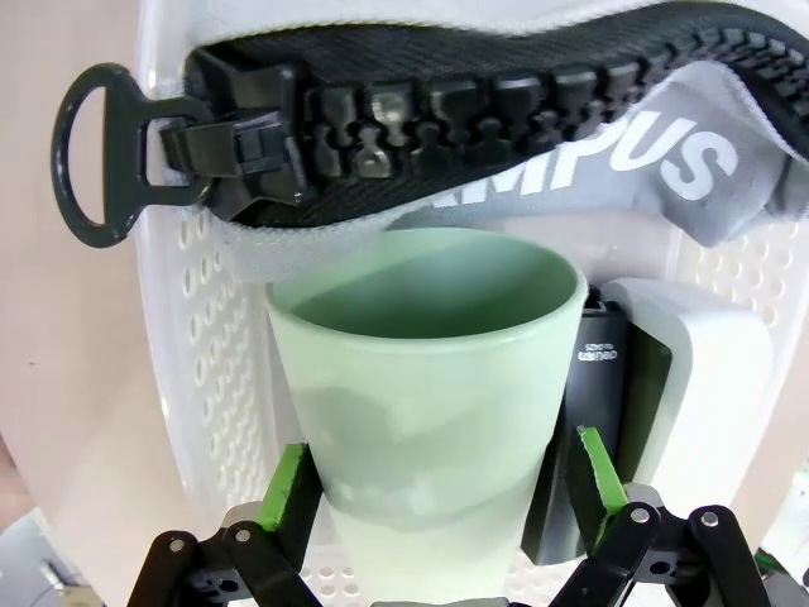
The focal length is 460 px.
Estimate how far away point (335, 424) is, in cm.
10.0
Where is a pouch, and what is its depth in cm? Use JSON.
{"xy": [659, 158], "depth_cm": 14.1}
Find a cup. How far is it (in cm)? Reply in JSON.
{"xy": [431, 381], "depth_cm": 8.7}
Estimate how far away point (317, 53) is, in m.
0.062
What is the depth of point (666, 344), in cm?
14.2
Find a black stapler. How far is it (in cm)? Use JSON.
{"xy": [607, 381], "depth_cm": 16.1}
